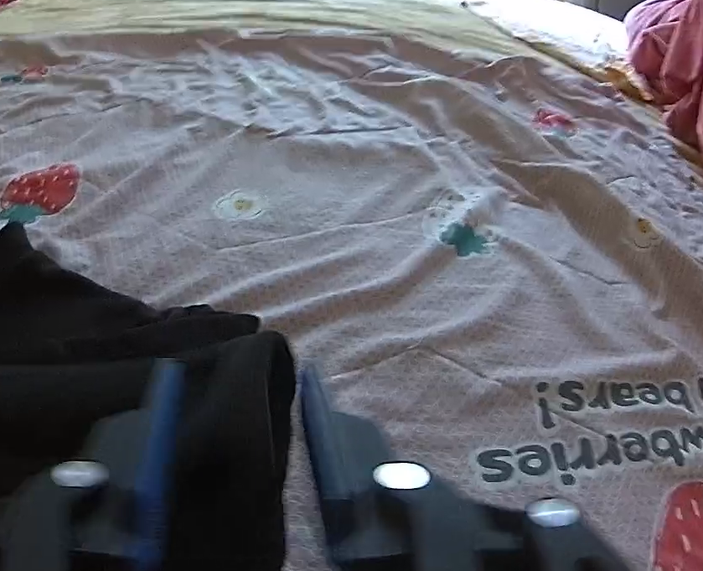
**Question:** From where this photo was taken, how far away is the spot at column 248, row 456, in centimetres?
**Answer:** ~12 centimetres.

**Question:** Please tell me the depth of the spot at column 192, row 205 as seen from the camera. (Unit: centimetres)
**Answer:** ~31 centimetres.

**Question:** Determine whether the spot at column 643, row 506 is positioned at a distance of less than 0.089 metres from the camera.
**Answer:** No.

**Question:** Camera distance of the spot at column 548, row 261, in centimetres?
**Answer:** ~31 centimetres.

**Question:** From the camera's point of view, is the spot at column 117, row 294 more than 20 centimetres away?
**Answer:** Yes.

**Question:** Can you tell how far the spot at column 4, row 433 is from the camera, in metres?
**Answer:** ~0.13 metres.

